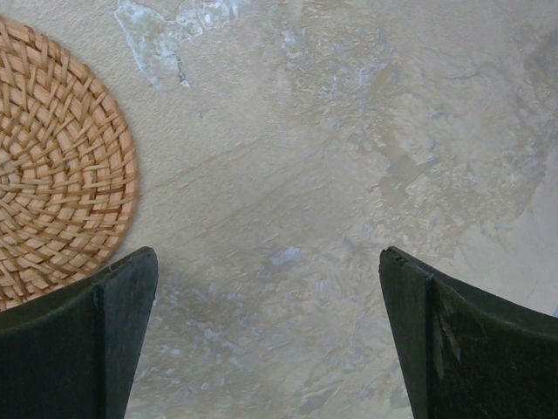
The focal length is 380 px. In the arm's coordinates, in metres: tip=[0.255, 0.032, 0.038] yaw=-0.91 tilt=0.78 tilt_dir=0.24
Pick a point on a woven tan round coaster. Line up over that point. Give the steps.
Woven tan round coaster: at (17, 159)
Going straight down, the gripper lands at: (241, 234)
Error right in the image ≈ -0.087 m
Error up in the image ≈ 0.037 m
Image right, in the arm's axes = (cos(yaw), sin(yaw)) = (cos(-0.91), sin(-0.91)) = (0.614, -0.790)
Image up, in the arm's axes = (-sin(yaw), cos(yaw)) = (0.790, 0.614)
Move = error right · image right + error up · image up = -0.087 · (0.614, -0.790) + 0.037 · (0.790, 0.614) = (-0.024, 0.091) m
New position = tip + move = (0.255, 0.032) + (-0.024, 0.091) = (0.231, 0.123) m
Length of the move = √((-0.024)² + 0.091²) = 0.094 m
Lined up before moving (within 0.02 m)? 0.094 ≥ 0.02, so no
